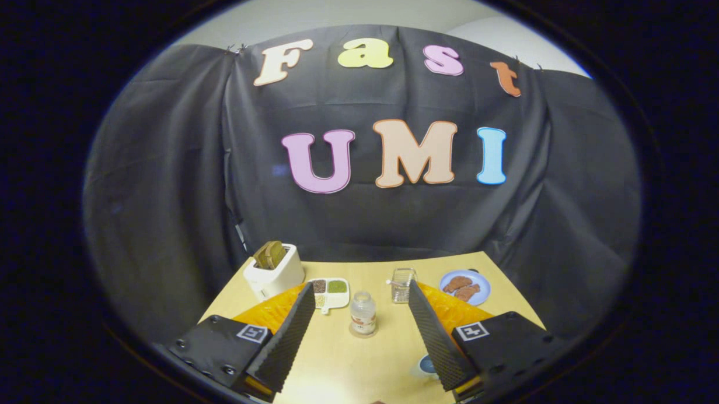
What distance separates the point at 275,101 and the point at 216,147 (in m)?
0.374

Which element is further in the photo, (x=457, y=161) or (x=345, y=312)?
(x=457, y=161)

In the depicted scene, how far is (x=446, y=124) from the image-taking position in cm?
68.3

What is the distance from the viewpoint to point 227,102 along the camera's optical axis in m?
0.637

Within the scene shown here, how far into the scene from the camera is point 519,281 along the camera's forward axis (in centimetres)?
77.7

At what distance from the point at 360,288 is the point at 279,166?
2.122 ft

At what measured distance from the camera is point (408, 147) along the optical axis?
723 millimetres

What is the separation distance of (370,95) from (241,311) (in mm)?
1016

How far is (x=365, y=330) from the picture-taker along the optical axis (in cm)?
38.1

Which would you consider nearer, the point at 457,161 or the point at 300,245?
the point at 457,161

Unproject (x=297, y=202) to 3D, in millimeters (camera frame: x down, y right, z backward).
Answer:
(-2, -275, -818)

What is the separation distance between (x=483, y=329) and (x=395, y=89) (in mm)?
827

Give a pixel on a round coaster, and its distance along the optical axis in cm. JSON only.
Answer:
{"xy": [357, 334], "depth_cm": 39.9}

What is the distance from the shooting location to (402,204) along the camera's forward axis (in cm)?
80.6

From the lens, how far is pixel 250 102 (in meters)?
0.659

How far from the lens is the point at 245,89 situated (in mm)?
629

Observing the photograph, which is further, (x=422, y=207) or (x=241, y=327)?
(x=422, y=207)

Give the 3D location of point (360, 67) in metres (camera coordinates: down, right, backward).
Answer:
(-0.632, -0.004, -0.594)
